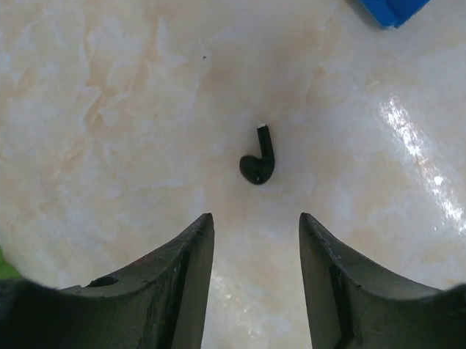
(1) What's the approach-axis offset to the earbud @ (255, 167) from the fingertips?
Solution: 3.2 centimeters
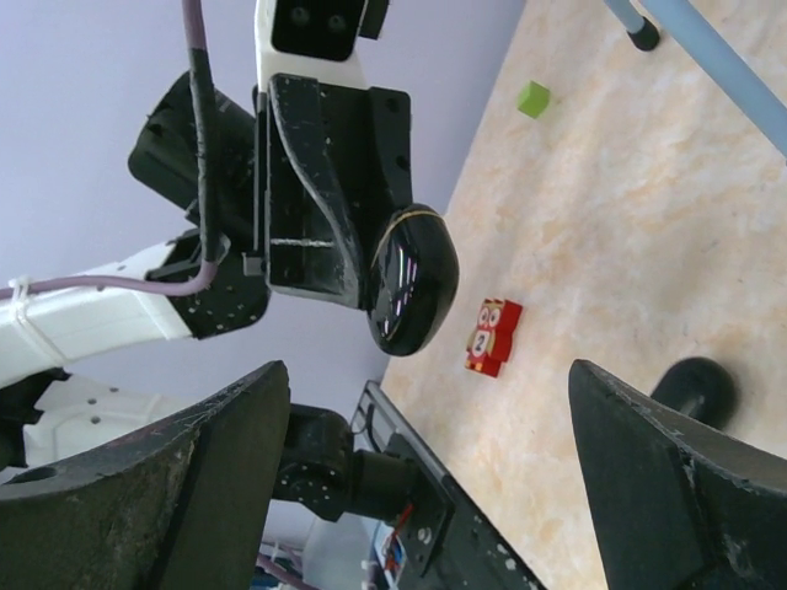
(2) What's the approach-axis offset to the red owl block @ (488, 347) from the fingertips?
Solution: 19.4 centimeters
